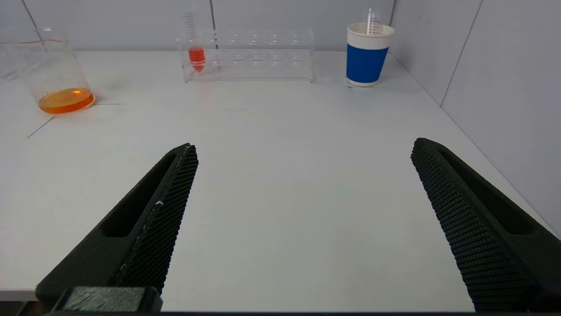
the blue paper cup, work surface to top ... 89 millimetres.
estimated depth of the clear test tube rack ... 545 millimetres.
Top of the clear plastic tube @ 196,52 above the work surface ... 75 millimetres.
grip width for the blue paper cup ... 62 millimetres.
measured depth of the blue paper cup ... 459 millimetres.
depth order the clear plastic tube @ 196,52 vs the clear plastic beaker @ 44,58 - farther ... The clear plastic tube.
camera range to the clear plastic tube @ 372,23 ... 498 millimetres.
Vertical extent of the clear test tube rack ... 39 millimetres.
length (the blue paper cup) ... 88 millimetres.
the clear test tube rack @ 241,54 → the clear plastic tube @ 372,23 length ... 243 millimetres.
